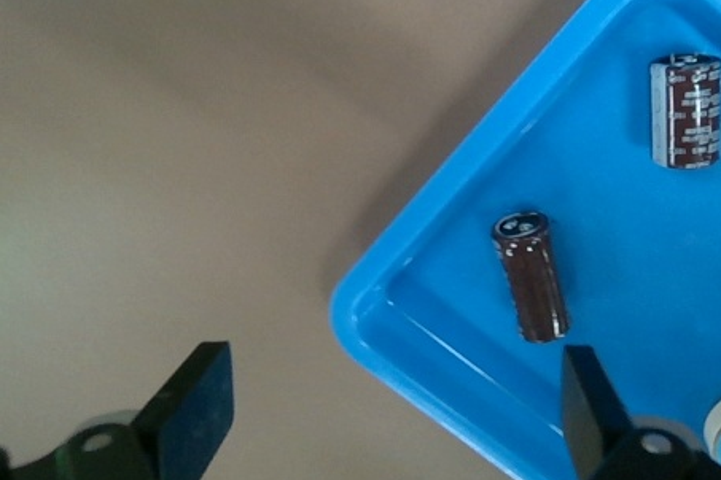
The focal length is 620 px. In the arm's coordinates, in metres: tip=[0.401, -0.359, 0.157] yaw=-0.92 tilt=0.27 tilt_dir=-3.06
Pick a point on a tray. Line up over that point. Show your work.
Tray: pixel (710, 278)
Spot straight below the gripper: (455, 193)
Error right in the image ≈ 0.129 m
Error up in the image ≈ -0.054 m
Image right, in the arm's axes = (cos(yaw), sin(yaw)) = (cos(-0.92), sin(-0.92)) = (0.606, -0.796)
Image up, in the arm's axes = (-sin(yaw), cos(yaw)) = (0.796, 0.606)
Move = error right × image right + error up × image up = 0.129 × (0.606, -0.796) + (-0.054) × (0.796, 0.606) = (0.035, -0.135) m
New position = tip + move = (0.401, -0.359) + (0.035, -0.135) = (0.436, -0.494) m
Distance to move = √(0.035² + (-0.135)²) = 0.139 m
Lined up to begin with (within 0.02 m)? 0.139 ≥ 0.02, so no
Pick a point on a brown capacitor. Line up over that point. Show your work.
Brown capacitor: pixel (519, 234)
Spot straight below the gripper: (455, 193)
Error right in the image ≈ 0.031 m
Error up in the image ≈ -0.024 m
Image right, in the arm's axes = (cos(yaw), sin(yaw)) = (cos(-0.92), sin(-0.92)) = (0.606, -0.796)
Image up, in the arm's axes = (-sin(yaw), cos(yaw)) = (0.796, 0.606)
Move = error right × image right + error up × image up = 0.031 × (0.606, -0.796) + (-0.024) × (0.796, 0.606) = (0.000, -0.039) m
New position = tip + move = (0.401, -0.359) + (0.000, -0.039) = (0.401, -0.398) m
Distance to move = √(0.000² + (-0.039)²) = 0.039 m
Lined up to begin with (within 0.02 m)? 0.039 ≥ 0.02, so no
